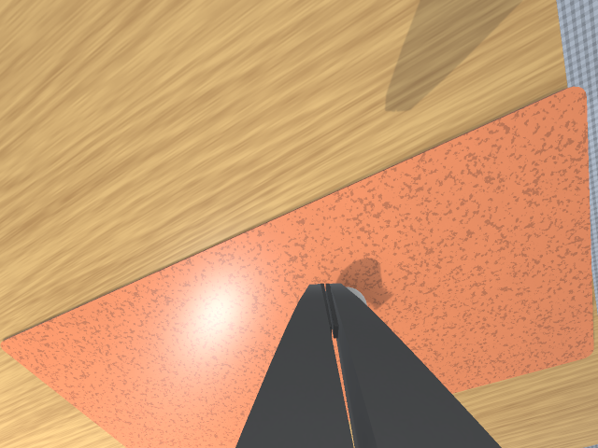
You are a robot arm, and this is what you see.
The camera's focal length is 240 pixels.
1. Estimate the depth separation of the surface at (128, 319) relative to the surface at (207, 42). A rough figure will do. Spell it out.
Seven centimetres
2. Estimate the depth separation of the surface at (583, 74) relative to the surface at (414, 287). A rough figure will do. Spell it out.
Seventy centimetres
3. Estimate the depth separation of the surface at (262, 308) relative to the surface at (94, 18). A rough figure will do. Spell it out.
Seven centimetres
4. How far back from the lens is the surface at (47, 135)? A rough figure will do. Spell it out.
Fifteen centimetres
